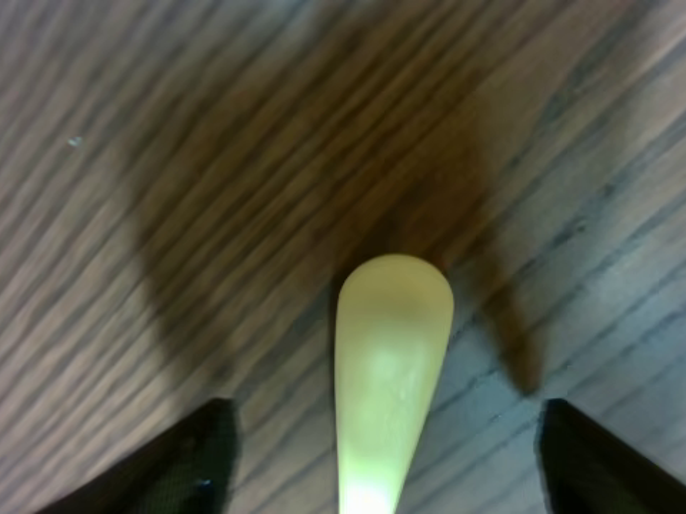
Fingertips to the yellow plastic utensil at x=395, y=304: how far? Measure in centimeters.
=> 2.7 centimeters, roughly.
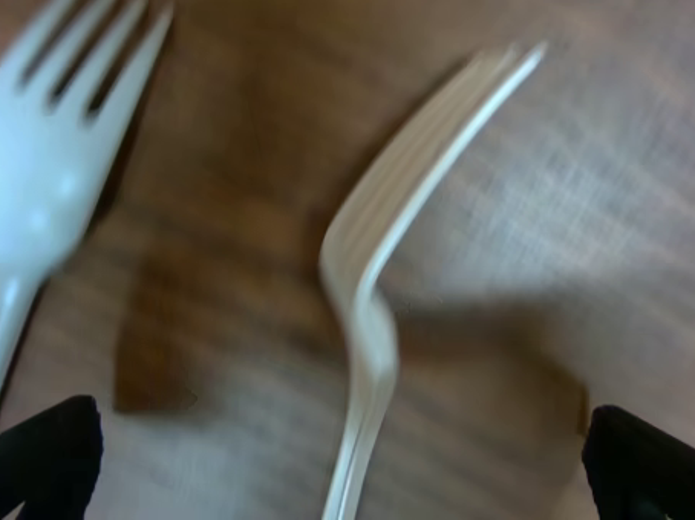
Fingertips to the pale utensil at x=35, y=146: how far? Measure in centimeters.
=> 7.5 centimeters, roughly.
